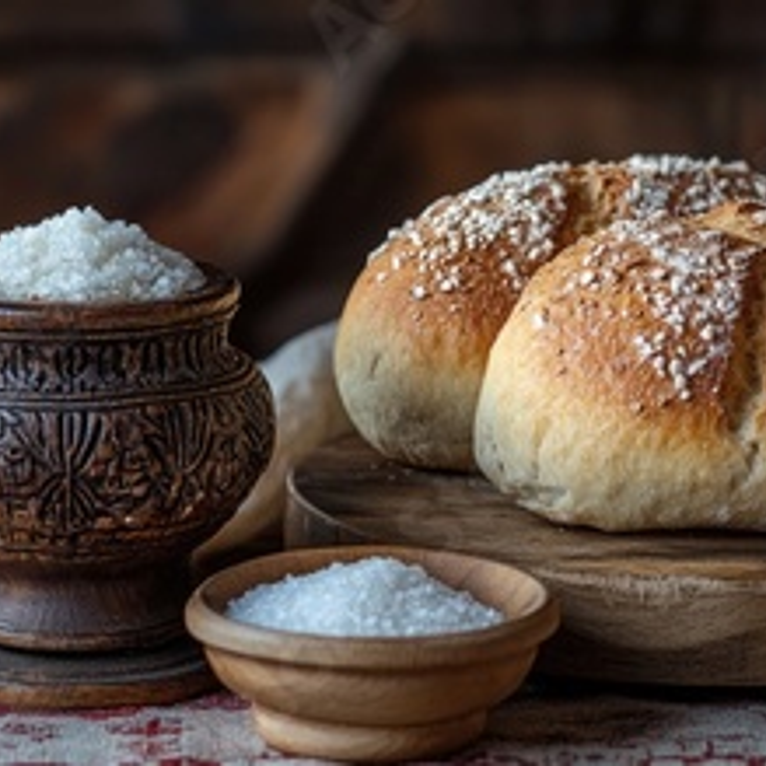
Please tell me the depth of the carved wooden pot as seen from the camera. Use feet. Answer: 4.0 feet
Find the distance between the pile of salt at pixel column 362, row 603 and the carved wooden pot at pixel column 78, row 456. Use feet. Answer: 0.4 feet
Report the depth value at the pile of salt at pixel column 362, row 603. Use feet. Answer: 3.9 feet
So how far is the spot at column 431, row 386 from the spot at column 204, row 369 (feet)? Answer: 0.5 feet
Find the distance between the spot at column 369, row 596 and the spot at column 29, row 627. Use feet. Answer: 0.5 feet
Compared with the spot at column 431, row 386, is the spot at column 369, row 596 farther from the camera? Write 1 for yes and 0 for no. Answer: 0
